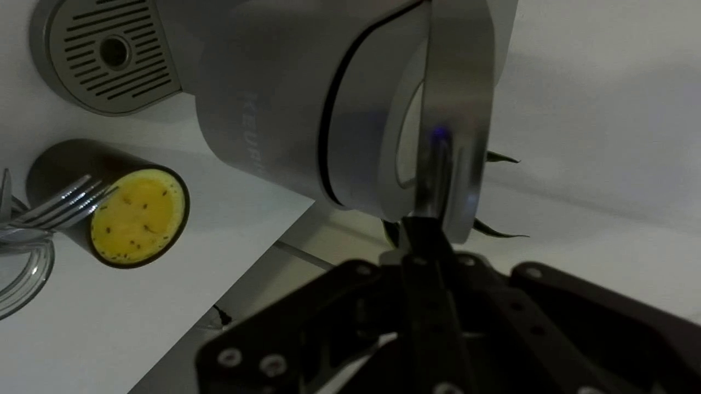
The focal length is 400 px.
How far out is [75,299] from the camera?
43.2 centimetres

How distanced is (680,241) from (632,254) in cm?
9.1

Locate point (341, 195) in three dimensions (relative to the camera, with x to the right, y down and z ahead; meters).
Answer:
(-0.005, -0.001, 0.206)

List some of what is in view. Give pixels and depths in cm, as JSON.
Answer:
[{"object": "lid", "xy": [457, 110], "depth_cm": 16.0}]

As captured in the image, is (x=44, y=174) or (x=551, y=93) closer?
(x=44, y=174)

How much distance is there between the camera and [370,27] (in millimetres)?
196

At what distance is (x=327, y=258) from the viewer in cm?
140.2

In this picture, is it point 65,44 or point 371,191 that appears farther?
point 65,44

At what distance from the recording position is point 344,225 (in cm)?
134.4

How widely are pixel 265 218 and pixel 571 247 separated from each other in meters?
0.713

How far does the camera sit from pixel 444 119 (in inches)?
6.30

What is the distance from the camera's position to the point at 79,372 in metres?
0.464

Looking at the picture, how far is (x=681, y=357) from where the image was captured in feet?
0.291

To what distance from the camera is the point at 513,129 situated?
2.699ft

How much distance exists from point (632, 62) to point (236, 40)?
2.224 feet

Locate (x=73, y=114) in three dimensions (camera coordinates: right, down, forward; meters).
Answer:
(-0.254, -0.077, 0.369)

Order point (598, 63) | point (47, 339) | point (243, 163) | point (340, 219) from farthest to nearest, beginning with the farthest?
1. point (340, 219)
2. point (598, 63)
3. point (47, 339)
4. point (243, 163)

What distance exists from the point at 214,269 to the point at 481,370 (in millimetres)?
577
